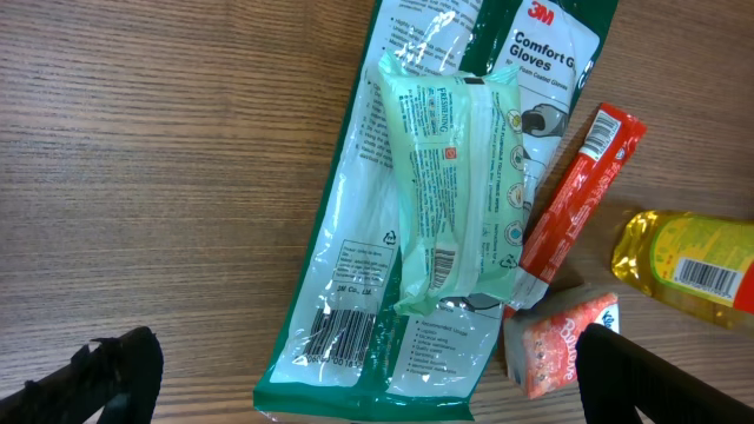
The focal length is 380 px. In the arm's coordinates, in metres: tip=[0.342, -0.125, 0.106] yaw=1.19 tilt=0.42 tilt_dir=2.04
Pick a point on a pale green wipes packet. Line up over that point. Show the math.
Pale green wipes packet: pixel (454, 117)
Where the gripper would land: (318, 249)
Error right in the picture ≈ 0.061 m
Error up in the picture ≈ 0.065 m
Picture right, in the arm's axes = (cos(yaw), sin(yaw)) = (cos(1.19), sin(1.19)) = (0.372, 0.928)
Picture up, in the arm's axes = (-sin(yaw), cos(yaw)) = (-0.928, 0.372)
Move = error right * picture right + error up * picture up = 0.061 * (0.372, 0.928) + 0.065 * (-0.928, 0.372) = (-0.038, 0.081) m
Goal = tip + move = (0.342, -0.125) + (-0.038, 0.081) = (0.304, -0.044) m
Distance to move = sqrt((-0.038)^2 + 0.081^2) = 0.089 m
Lined up before the move (within 0.02 m)? 0.089 >= 0.02, so no
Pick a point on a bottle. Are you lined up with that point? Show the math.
Bottle: pixel (685, 252)
Where the gripper would land: (318, 249)
Error right in the picture ≈ 0.220 m
Error up in the picture ≈ -0.009 m
Picture right, in the arm's axes = (cos(yaw), sin(yaw)) = (cos(1.19), sin(1.19)) = (0.372, 0.928)
Picture up, in the arm's axes = (-sin(yaw), cos(yaw)) = (-0.928, 0.372)
Move = error right * picture right + error up * picture up = 0.220 * (0.372, 0.928) + (-0.009) * (-0.928, 0.372) = (0.090, 0.201) m
Goal = tip + move = (0.342, -0.125) + (0.090, 0.201) = (0.432, 0.076) m
Distance to move = sqrt(0.090^2 + 0.201^2) = 0.220 m
Lined up (within 0.02 m)? 0.220 >= 0.02, so no
